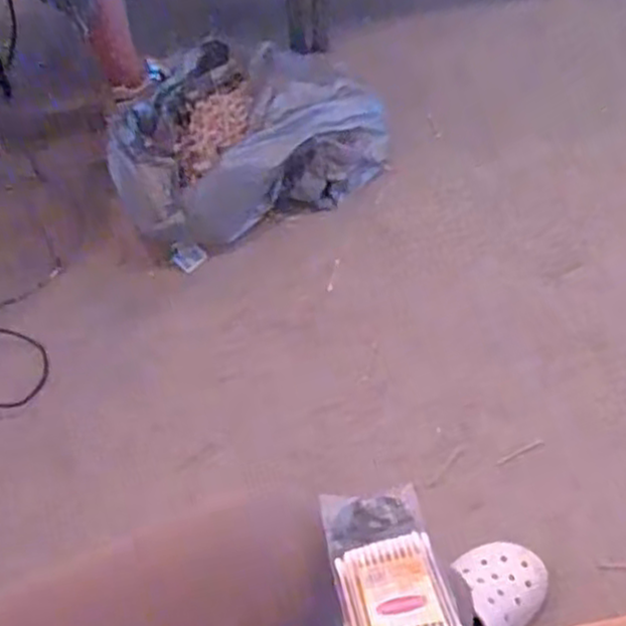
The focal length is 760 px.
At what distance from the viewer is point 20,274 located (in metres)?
1.336

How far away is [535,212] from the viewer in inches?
54.49

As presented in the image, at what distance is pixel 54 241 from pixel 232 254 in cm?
34.3

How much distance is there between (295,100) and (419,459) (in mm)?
697

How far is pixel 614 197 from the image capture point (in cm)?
141.0

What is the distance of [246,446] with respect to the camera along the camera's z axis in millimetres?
1102

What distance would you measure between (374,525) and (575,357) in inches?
30.83

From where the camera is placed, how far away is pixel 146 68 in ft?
4.922

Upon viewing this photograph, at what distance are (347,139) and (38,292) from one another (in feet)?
1.990

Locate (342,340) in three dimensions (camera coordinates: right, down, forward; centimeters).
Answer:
(4.7, 4.5, 119.8)

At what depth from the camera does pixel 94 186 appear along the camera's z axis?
1446 millimetres

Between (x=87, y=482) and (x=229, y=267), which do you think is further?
(x=229, y=267)

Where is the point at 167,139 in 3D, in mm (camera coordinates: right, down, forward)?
(-272, -323, 1420)

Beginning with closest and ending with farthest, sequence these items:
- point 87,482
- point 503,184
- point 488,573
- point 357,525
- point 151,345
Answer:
point 357,525
point 488,573
point 87,482
point 151,345
point 503,184

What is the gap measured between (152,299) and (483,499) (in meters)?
0.633

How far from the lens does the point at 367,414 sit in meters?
1.101

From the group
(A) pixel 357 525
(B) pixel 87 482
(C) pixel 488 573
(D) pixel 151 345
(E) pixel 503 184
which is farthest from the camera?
(E) pixel 503 184

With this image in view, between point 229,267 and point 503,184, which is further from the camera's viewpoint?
point 503,184

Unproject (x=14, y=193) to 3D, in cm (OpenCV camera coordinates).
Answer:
(-57.6, -22.9, 146.0)

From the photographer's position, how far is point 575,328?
3.947 feet

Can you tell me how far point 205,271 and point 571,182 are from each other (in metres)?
0.712

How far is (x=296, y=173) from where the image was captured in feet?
4.360

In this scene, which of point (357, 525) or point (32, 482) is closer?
point (357, 525)
